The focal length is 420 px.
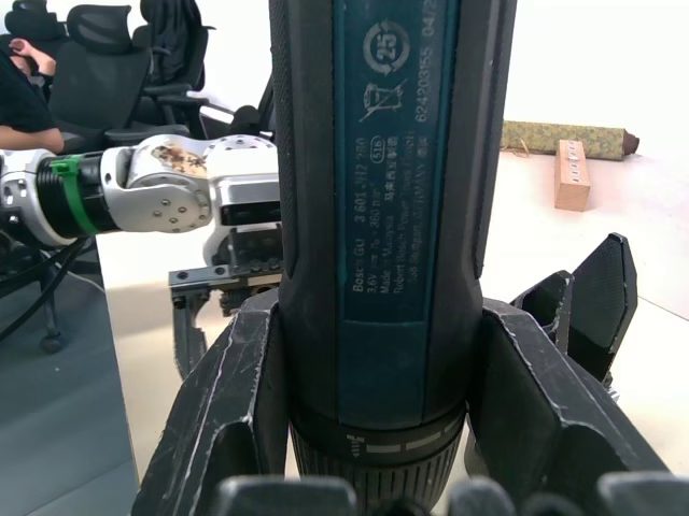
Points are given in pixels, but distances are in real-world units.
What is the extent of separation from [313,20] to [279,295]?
0.044 meters

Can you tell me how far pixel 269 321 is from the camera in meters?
0.072

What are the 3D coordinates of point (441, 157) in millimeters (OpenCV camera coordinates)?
(13, -13, 59)

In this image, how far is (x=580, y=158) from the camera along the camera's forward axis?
0.541 metres

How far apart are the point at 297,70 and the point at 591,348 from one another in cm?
17.7

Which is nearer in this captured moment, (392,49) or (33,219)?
(392,49)

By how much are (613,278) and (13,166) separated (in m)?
0.322

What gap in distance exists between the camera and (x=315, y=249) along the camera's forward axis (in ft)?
0.210

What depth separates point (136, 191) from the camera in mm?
258

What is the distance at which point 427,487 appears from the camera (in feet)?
0.278

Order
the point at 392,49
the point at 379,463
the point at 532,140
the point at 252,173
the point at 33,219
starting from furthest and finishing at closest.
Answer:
the point at 532,140, the point at 33,219, the point at 252,173, the point at 379,463, the point at 392,49

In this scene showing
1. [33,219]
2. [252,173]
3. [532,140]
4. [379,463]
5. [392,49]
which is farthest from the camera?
[532,140]

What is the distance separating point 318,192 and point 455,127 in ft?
0.070

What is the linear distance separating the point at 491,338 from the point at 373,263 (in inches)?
1.09

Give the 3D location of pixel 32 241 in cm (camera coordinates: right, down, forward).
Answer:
(-19.8, -0.8, 26.3)

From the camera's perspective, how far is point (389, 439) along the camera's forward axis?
0.245 feet

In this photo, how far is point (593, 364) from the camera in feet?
0.595

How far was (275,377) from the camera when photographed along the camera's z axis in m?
0.069

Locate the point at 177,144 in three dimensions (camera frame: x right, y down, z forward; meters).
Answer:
(-0.112, -0.071, 0.275)

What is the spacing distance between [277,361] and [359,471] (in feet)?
0.091

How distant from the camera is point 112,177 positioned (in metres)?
0.256

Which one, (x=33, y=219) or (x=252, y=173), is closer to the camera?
(x=252, y=173)
